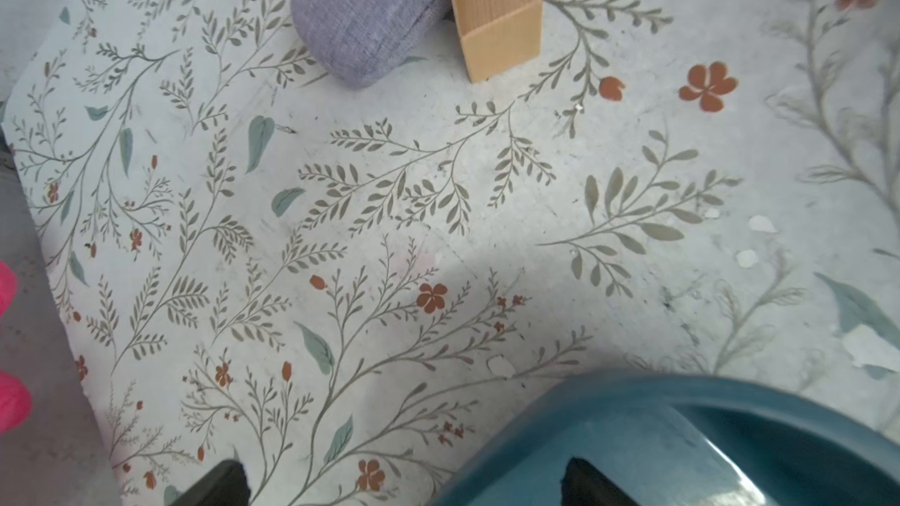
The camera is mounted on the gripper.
Gripper-to-tan cube alignment offset, please. Answer in a sentence. -> Adjust 2.9 cm right and 11.4 cm up.
Estimate how far from the lens the tan cube is. Tell me briefly. -> 11.4 cm, roughly.
